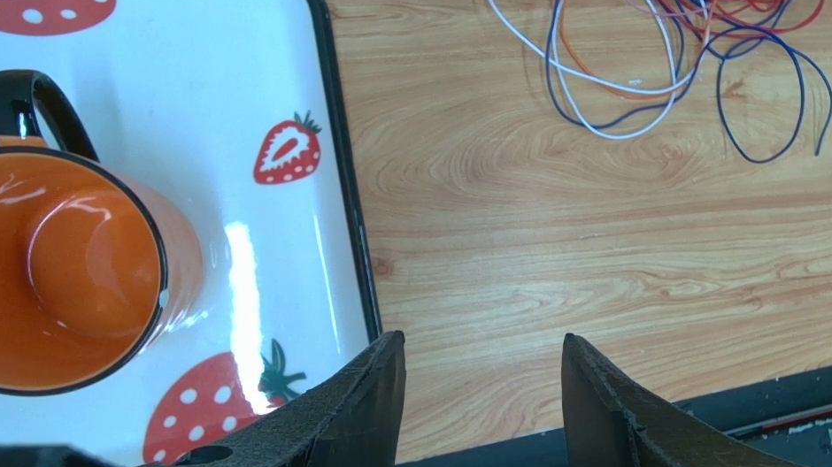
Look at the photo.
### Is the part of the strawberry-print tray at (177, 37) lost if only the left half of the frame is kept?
no

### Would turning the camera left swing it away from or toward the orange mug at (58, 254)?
toward

